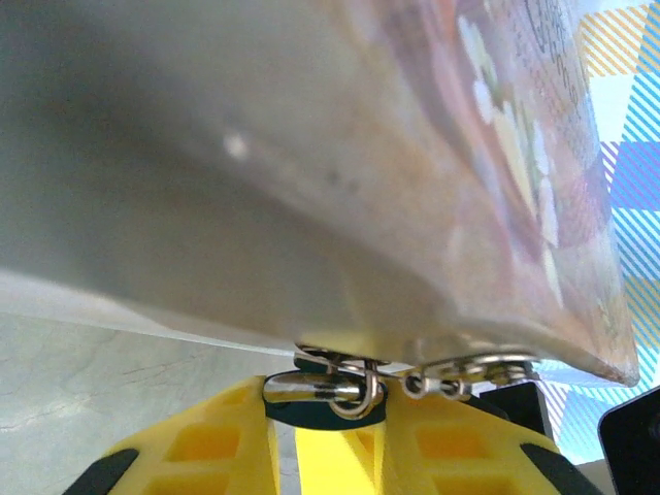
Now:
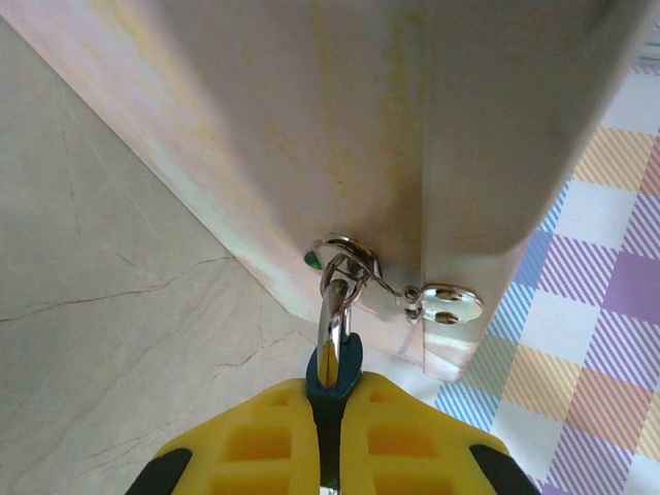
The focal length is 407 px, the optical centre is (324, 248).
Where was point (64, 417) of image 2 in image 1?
[90, 342]
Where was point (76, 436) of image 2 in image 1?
[105, 357]
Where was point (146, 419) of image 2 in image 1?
[168, 351]
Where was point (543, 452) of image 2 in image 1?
out of view
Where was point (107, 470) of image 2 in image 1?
[142, 386]
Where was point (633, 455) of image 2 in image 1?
out of view
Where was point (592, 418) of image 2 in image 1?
out of view
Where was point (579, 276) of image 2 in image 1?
out of view
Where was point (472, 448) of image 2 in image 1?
on the gripper
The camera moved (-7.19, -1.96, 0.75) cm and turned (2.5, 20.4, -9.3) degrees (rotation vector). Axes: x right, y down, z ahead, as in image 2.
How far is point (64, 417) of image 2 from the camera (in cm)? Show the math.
Same point in image 1: (90, 342)
Lens distortion: small
Corrected for the turn = (90, 342) rotated by (-2.5, -20.4, 9.3) degrees = (-192, 330)
Disparity in x = -192 - 64 = -256 px
Pixels from centre = -192 - 324 = -516 px
Depth = (focal length * move right - pixels from centre * move ahead) / disparity = (407 * (-7.19) - (-516) * 0.75) / (-256) = (-2926.33 - (-387)) / (-256) = -2539.33 / (-256) = 9.9 cm
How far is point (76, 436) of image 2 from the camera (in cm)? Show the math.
Same point in image 1: (105, 357)
Lens distortion: small
Corrected for the turn = (105, 357) rotated by (-2.5, -20.4, 9.3) degrees = (-169, 353)
Disparity in x = -169 - 76 = -245 px
Pixels from centre = -169 - 324 = -493 px
Depth = (focal length * move right - pixels from centre * move ahead) / disparity = (407 * (-7.19) - (-493) * 0.75) / (-245) = (-2926.33 - (-369.75)) / (-245) = -2556.58 / (-245) = 10.4 cm
